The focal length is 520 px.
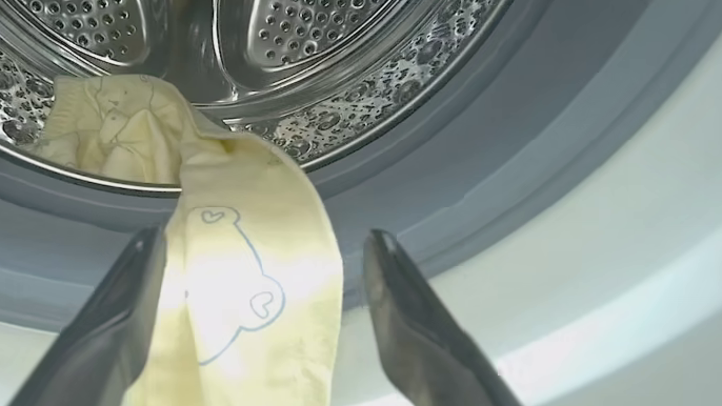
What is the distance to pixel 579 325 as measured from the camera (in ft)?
0.780

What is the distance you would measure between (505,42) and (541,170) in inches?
1.97

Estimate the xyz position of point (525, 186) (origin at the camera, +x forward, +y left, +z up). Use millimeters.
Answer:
(194, -57, 6)

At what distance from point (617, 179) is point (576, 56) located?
0.171 ft

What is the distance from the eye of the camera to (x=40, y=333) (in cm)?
19.4

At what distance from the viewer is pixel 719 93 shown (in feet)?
0.605

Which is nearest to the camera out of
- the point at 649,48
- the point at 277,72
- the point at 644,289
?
the point at 649,48

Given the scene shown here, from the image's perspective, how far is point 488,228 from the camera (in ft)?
0.674

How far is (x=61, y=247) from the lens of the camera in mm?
186

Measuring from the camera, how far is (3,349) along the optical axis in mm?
194

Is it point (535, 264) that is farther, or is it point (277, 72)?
point (277, 72)

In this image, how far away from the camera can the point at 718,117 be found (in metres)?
0.191

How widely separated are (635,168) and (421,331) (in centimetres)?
14.7

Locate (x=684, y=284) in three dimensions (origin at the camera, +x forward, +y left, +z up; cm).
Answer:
(22.5, -12.4, -3.1)

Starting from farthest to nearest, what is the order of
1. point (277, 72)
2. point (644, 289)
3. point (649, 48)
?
point (277, 72) > point (644, 289) > point (649, 48)

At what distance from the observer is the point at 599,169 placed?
0.199 m

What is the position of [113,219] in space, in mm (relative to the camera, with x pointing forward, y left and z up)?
(210, 106, -8)

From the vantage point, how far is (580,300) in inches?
9.16

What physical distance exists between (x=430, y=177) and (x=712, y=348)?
164mm

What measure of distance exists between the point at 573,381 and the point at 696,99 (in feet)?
0.443

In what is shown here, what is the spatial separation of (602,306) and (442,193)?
91 millimetres
